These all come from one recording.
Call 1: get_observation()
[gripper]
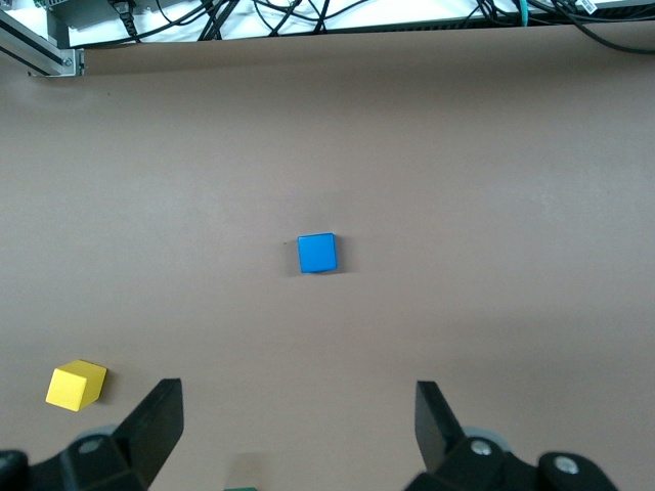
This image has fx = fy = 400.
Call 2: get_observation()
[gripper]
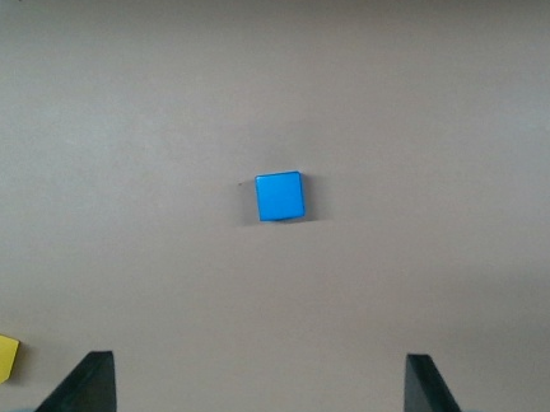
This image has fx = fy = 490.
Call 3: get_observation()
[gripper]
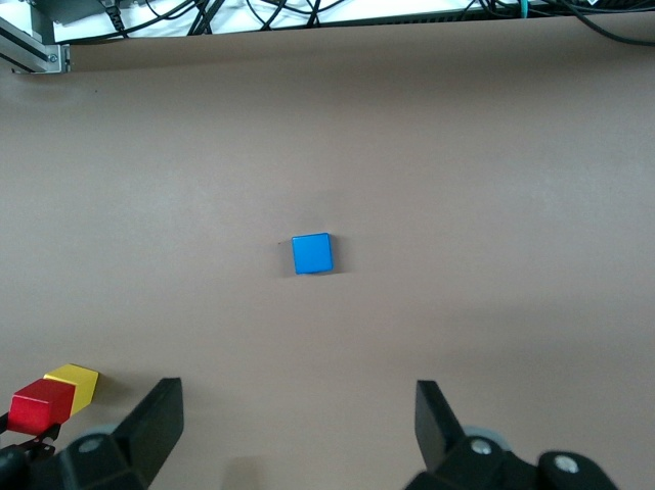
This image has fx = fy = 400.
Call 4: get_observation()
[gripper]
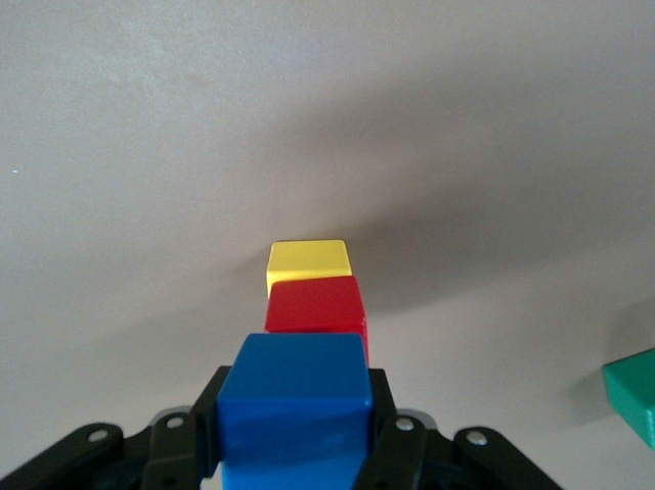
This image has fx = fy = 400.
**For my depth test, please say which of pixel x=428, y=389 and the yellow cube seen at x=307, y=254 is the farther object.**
Pixel x=428, y=389

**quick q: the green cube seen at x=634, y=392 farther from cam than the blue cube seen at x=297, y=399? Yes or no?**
Yes

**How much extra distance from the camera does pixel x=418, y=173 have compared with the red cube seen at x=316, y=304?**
Around 6 cm

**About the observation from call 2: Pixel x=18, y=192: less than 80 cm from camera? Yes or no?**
Yes

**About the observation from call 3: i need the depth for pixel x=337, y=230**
Around 57 cm

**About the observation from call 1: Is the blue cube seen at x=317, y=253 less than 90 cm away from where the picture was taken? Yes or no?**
Yes

